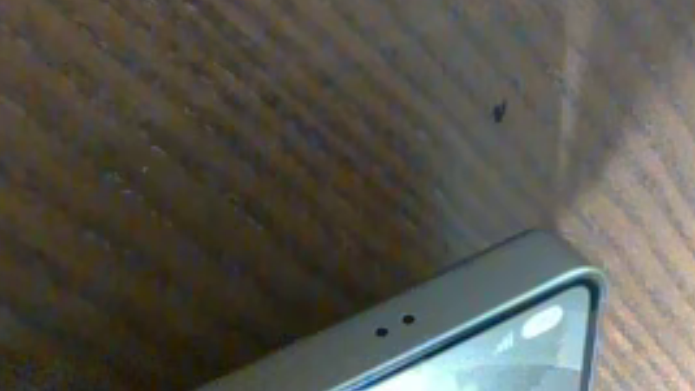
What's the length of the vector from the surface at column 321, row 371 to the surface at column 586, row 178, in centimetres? 5
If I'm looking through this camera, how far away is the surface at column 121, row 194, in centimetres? 9
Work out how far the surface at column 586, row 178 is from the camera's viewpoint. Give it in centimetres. 12
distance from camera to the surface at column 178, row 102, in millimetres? 86
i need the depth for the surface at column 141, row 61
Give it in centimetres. 8
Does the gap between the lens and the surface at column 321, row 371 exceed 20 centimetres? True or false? False.
